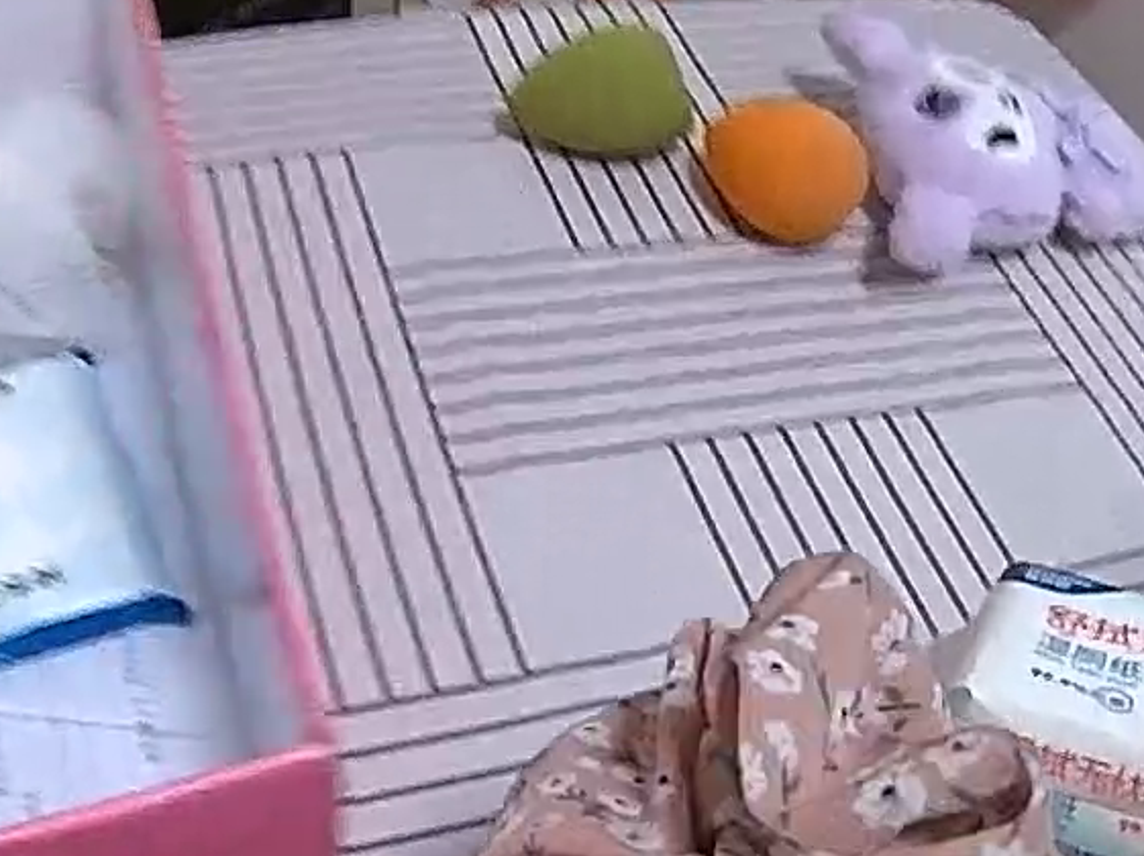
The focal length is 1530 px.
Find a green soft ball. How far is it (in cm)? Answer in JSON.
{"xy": [608, 90], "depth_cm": 42.8}
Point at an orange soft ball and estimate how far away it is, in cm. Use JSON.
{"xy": [790, 164], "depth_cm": 41.6}
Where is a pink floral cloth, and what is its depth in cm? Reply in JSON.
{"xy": [767, 854], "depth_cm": 14.1}
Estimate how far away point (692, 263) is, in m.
0.422
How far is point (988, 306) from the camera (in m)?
0.438
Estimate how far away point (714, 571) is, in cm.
35.5
